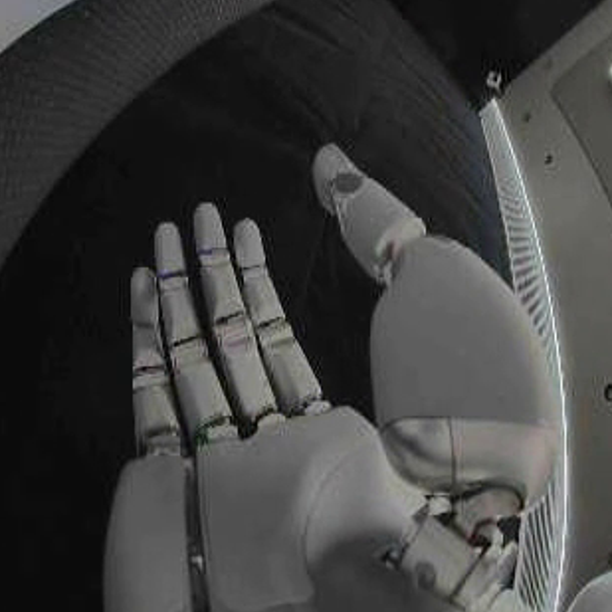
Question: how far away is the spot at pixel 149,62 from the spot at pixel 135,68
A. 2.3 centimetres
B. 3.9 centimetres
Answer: A

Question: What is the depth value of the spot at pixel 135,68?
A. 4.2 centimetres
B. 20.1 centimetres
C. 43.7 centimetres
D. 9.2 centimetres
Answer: B

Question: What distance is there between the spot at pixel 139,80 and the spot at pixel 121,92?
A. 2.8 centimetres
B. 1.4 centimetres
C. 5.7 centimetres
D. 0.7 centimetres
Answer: A

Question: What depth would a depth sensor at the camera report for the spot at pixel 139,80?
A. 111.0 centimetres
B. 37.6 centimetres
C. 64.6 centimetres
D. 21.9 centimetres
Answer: D

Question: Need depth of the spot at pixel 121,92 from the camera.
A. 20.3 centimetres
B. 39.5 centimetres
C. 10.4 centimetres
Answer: A

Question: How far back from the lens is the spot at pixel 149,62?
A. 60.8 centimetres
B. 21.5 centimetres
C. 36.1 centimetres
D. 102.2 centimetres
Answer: B

